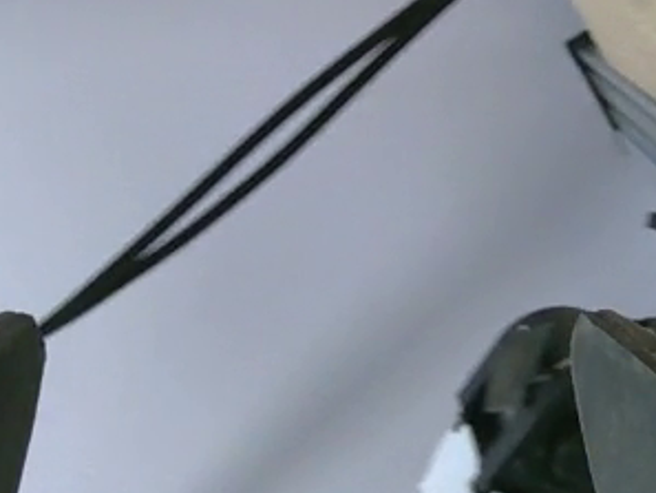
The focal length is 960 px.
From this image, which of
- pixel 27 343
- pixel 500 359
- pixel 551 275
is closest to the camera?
pixel 27 343

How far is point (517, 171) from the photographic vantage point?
0.685 meters

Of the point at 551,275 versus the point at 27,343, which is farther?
the point at 551,275

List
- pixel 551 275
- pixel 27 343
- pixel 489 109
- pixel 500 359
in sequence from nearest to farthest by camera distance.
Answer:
1. pixel 27 343
2. pixel 500 359
3. pixel 489 109
4. pixel 551 275

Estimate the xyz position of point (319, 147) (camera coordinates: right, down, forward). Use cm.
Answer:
(-0.7, -6.9, 66.9)

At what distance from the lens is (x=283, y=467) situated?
78.1 cm

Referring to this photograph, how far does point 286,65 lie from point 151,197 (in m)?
0.135

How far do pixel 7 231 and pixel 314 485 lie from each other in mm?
319

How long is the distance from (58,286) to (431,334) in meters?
0.282

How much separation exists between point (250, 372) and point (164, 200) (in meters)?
0.155

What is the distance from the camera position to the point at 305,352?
2.420ft

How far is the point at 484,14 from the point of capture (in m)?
0.635

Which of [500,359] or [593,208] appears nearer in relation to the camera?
[500,359]

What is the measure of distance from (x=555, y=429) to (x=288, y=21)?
352 millimetres

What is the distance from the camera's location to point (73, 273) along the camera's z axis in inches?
27.55

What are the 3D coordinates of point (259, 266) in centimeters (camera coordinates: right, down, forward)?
(-5.1, 1.4, 70.6)

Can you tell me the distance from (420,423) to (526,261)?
15.9 centimetres

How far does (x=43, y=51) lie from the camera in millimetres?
631

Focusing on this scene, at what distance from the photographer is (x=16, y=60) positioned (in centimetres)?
63.3

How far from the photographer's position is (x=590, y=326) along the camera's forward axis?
0.144 metres

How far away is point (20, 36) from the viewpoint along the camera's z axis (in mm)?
626

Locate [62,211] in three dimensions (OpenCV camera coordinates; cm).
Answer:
(-18.9, -2.5, 67.9)

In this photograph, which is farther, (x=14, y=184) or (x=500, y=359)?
(x=14, y=184)
